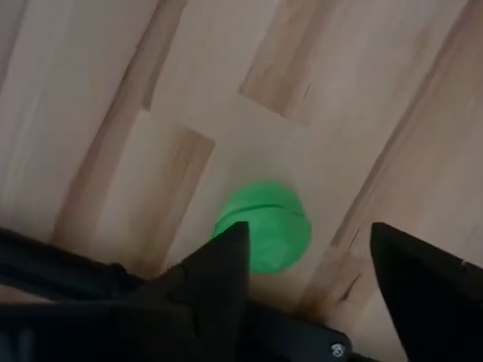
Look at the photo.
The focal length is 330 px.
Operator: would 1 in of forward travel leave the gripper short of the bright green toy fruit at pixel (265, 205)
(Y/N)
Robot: Y
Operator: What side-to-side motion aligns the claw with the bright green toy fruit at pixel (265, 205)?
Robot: 1.8 cm left
